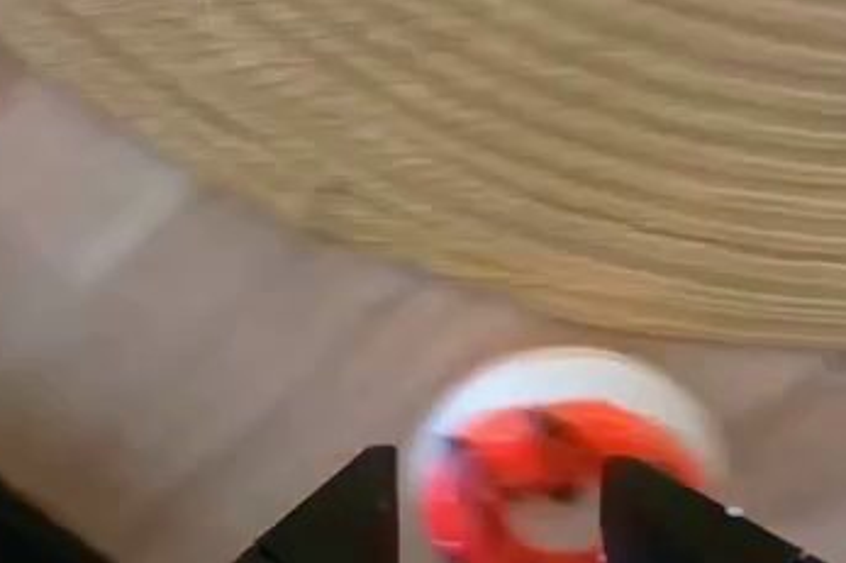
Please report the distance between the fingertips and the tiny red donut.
2.5 centimetres

